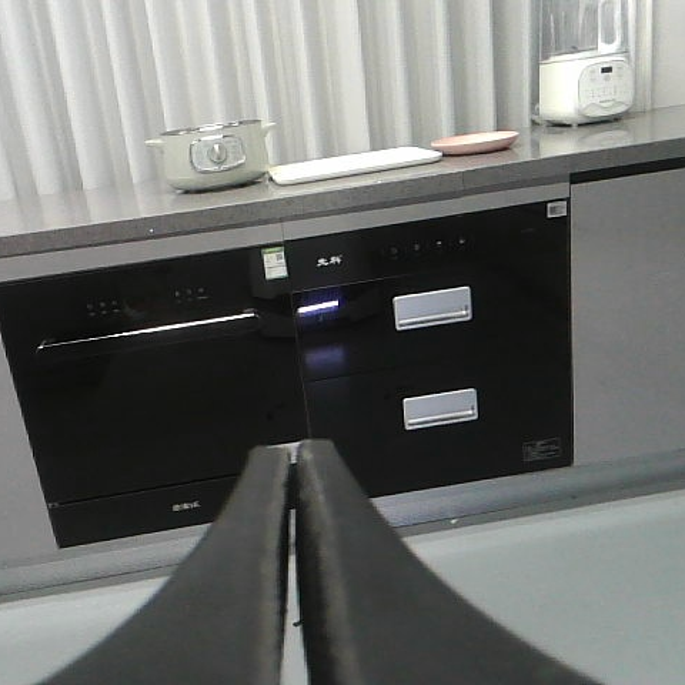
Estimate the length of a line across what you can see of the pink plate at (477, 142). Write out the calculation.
Real span ≈ 17.6 cm
Edges: (434, 148), (516, 138)
Span in pixels = sqrt((516 - 434)^2 + (148 - 138)^2) = 83 px
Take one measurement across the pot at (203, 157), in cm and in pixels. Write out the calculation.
Real span ≈ 25.1 cm
Edges: (164, 163), (266, 148)
Span in pixels = sqrt((266 - 164)^2 + (163 - 148)^2) = 103 px
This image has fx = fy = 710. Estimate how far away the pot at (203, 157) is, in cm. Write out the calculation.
Distance = focal length * real span / span in pixels = 710 * 25.1 / 103 = 173.0 cm
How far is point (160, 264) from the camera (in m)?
1.440
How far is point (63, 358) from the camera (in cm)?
148.2
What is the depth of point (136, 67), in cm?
207.3
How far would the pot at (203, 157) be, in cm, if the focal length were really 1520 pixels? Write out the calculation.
Distance = focal length * real span / span in pixels = 1520 * 25.1 / 103 = 370.4 cm
